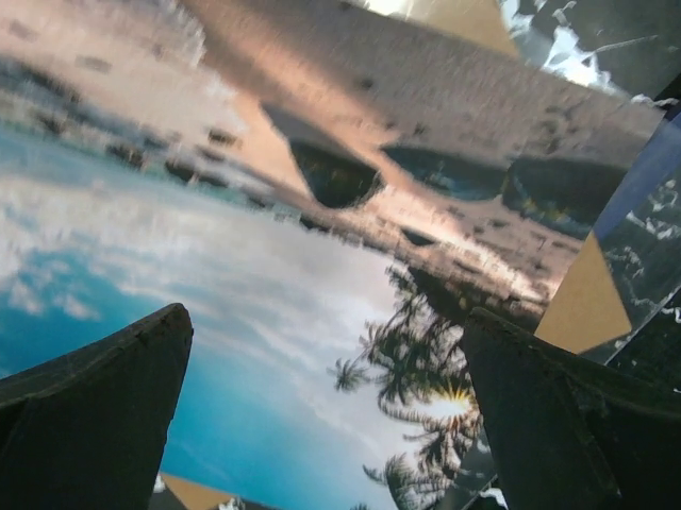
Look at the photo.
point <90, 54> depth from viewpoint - 22.6 cm.
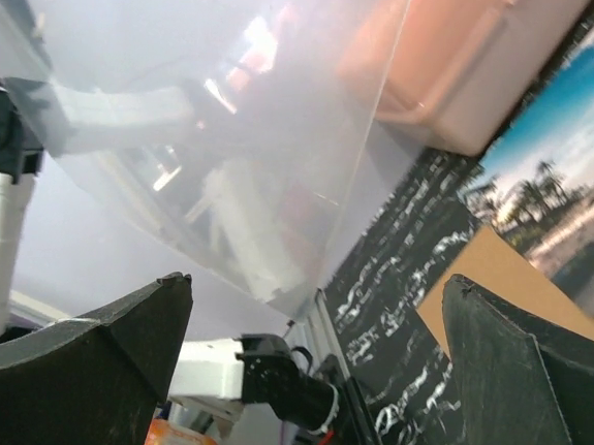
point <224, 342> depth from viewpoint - 55.4 cm.
